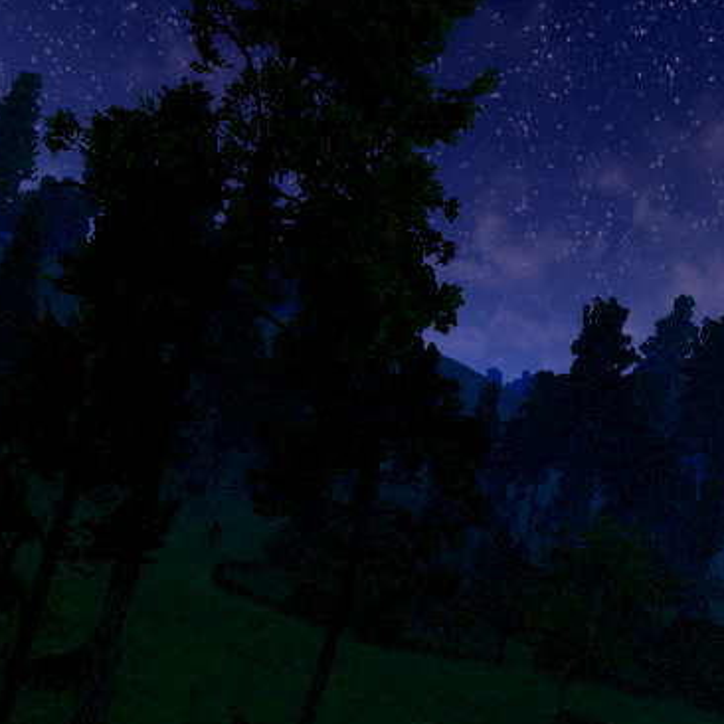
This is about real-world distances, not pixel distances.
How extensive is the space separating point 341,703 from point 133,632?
56.2 feet

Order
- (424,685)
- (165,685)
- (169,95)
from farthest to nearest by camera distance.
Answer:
(424,685) → (165,685) → (169,95)

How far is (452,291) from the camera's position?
22407 mm

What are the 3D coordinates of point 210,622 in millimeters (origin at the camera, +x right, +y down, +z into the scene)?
(-13355, 22019, 56744)

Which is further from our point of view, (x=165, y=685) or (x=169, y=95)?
(x=165, y=685)

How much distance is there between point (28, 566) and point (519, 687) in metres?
46.7

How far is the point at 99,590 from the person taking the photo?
195 ft

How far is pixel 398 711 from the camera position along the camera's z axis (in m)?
51.6

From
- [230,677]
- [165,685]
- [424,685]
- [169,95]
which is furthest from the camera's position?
[424,685]

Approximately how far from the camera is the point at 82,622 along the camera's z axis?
170ft

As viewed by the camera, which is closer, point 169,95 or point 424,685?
point 169,95

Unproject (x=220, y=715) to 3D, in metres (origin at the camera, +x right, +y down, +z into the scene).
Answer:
(-9.23, 22.09, 42.49)

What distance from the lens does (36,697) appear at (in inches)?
1533

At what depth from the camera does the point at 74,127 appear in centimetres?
2248

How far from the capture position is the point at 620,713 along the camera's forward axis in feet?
209

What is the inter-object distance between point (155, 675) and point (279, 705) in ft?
29.1

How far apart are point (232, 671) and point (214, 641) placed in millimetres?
4587

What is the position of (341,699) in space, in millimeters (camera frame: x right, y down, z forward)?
(-1868, 25157, 51316)

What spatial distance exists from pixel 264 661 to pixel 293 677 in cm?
268

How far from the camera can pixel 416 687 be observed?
186ft

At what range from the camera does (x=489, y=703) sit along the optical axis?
185 ft

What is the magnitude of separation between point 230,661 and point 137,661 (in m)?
7.77
